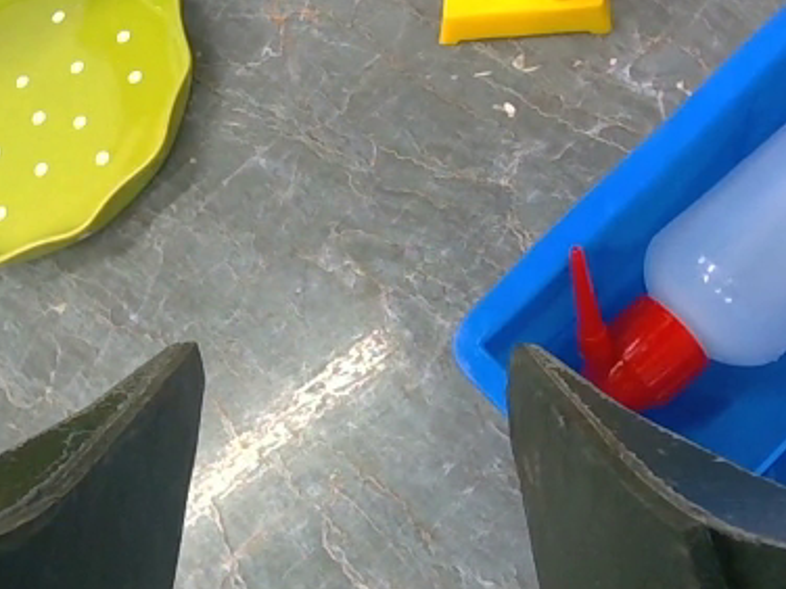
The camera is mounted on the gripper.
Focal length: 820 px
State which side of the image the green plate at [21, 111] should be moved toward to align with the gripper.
Right
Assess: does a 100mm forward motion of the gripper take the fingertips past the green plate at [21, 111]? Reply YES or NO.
NO
